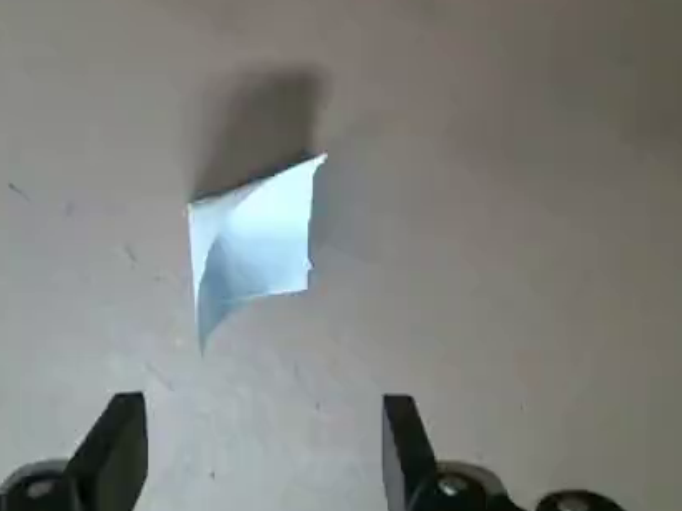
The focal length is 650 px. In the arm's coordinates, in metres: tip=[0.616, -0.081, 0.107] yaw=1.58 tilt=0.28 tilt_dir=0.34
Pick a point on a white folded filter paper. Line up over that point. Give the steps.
White folded filter paper: pixel (256, 242)
Where the gripper would land: (258, 251)
Error right in the image ≈ 0.000 m
Error up in the image ≈ 0.005 m
Image right, in the arm's axes = (cos(yaw), sin(yaw)) = (cos(1.58), sin(1.58)) = (-0.009, 1.000)
Image up, in the arm's axes = (-sin(yaw), cos(yaw)) = (-1.000, -0.009)
Move = error right * image right + error up * image up = 0.000 * (-0.009, 1.000) + 0.005 * (-1.000, -0.009) = (-0.005, 0.000) m
Goal = tip + move = (0.616, -0.081) + (-0.005, 0.000) = (0.611, -0.081) m
Length of the move = sqrt((-0.005)^2 + 0.000^2) = 0.005 m
Lined up to begin with (within 0.02 m)? 0.005 < 0.02, so yes
